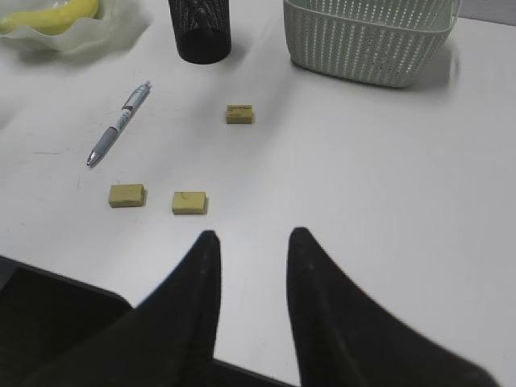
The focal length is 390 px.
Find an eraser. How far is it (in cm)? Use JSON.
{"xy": [126, 195], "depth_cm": 38.7}
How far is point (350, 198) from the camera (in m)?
0.398
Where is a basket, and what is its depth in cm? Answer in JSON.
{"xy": [379, 42], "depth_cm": 44.9}
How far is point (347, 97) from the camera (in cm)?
49.1
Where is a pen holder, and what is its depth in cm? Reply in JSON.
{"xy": [199, 20], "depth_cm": 48.8}
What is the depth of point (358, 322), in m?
0.073
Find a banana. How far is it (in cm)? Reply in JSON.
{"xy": [54, 20], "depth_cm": 52.2}
